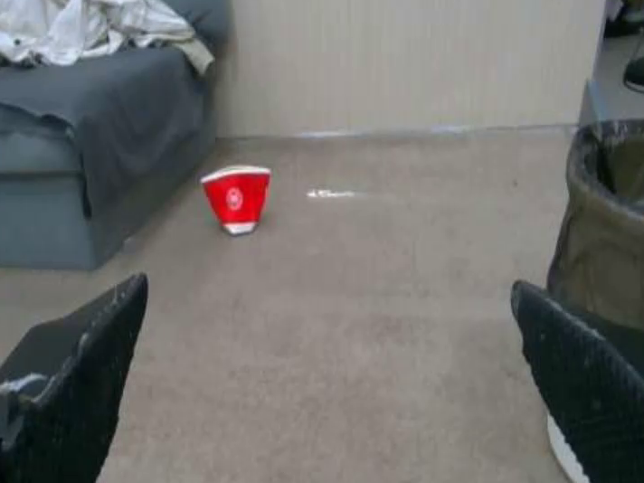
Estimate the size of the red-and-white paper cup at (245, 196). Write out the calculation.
Physical size ≈ 12.6 cm
Opposite edges: (214, 209), (268, 187)
Size in pixels = sqrt((268 - 214)^2 + (209 - 187)^2) = 58 px
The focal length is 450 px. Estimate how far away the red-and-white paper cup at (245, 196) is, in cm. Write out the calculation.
Depth = focal length * physical size / size in pixels = 450 * 12.6 / 58 = 97.8 cm
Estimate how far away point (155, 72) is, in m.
1.047
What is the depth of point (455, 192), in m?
1.080
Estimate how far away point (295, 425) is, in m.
0.551
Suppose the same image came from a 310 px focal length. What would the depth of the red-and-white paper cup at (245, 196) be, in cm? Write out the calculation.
Depth = focal length * physical size / size in pixels = 310 * 12.6 / 58 = 67.3 cm
